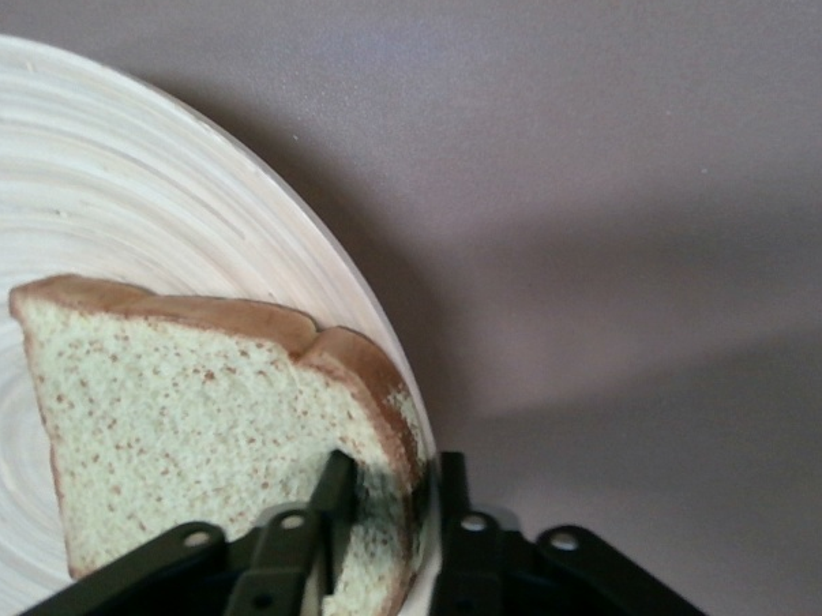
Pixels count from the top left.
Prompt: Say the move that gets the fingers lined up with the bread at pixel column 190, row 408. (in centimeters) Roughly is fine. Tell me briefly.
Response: Roughly 6 centimeters left and 3 centimeters up.

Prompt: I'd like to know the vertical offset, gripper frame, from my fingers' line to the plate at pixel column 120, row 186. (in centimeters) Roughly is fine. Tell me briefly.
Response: A correction of 9 centimeters up.

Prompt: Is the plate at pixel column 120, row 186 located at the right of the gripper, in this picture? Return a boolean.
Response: false

